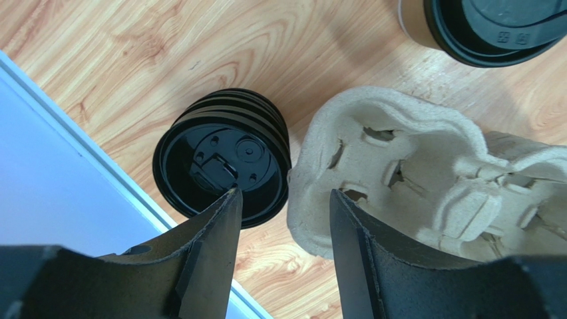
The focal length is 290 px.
The sideways correction needed to align the end effector with the lid near (x=493, y=33) is 10.7 centimeters right.
Measured along the approach axis, the fingertips are short of the lid near (x=493, y=33) by 6.5 centimeters.
